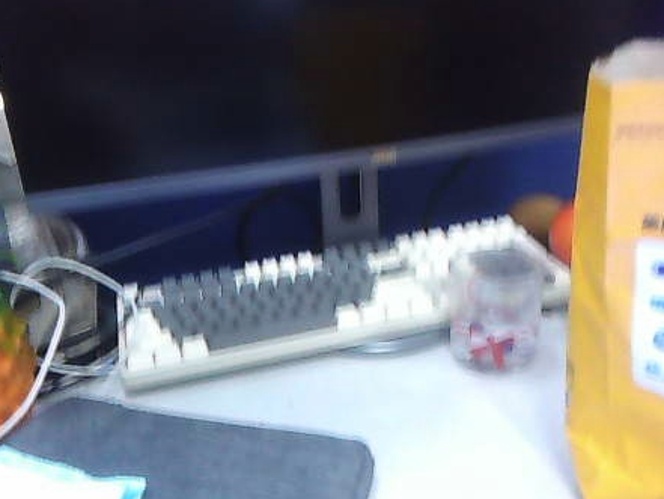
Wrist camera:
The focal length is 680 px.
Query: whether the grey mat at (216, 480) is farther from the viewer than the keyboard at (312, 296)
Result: No
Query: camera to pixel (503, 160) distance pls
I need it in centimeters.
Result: About 80.8 cm
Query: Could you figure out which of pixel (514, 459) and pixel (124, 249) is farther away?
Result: Pixel (124, 249)
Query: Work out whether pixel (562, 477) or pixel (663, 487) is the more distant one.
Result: Pixel (562, 477)
